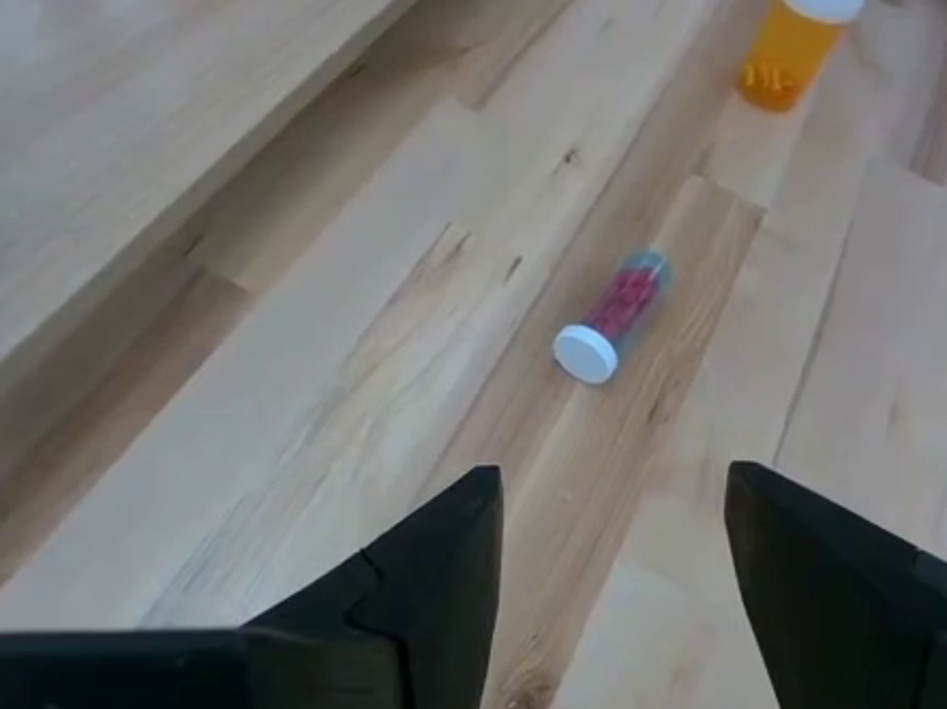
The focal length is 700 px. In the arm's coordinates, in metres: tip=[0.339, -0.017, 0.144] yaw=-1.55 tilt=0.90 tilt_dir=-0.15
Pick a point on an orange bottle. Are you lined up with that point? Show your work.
Orange bottle: at (804, 43)
Going straight down, the gripper lands at: (492, 651)
Gap right in the image ≈ 0.153 m
Gap up in the image ≈ 0.308 m
Image right, in the arm's axes = (cos(yaw), sin(yaw)) = (cos(-1.55), sin(-1.55)) = (0.021, -1.000)
Image up, in the arm's axes = (-sin(yaw), cos(yaw)) = (1.000, 0.021)
Move = gap right × image right + gap up × image up = 0.153 × (0.021, -1.000) + 0.308 × (1.000, 0.021) = (0.311, -0.147) m
New position = tip + move = (0.339, -0.017) + (0.311, -0.147) = (0.650, -0.164) m
Distance to move = √(0.311² + (-0.147)²) = 0.344 m
Lined up (within 0.02 m)? 0.344 ≥ 0.02, so no
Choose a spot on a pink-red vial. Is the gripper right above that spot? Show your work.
Pink-red vial: at (594, 339)
Going straight down, the gripper lands at: (492, 651)
Gap right in the image ≈ 0.032 m
Gap up in the image ≈ 0.112 m
Image right, in the arm's axes = (cos(yaw), sin(yaw)) = (cos(-1.55), sin(-1.55)) = (0.021, -1.000)
Image up, in the arm's axes = (-sin(yaw), cos(yaw)) = (1.000, 0.021)
Move = gap right × image right + gap up × image up = 0.032 × (0.021, -1.000) + 0.112 × (1.000, 0.021) = (0.113, -0.030) m
New position = tip + move = (0.339, -0.017) + (0.113, -0.030) = (0.452, -0.047) m
Distance to move = √(0.113² + (-0.030)²) = 0.117 m
Lined up (within 0.02 m)? 0.117 ≥ 0.02, so no
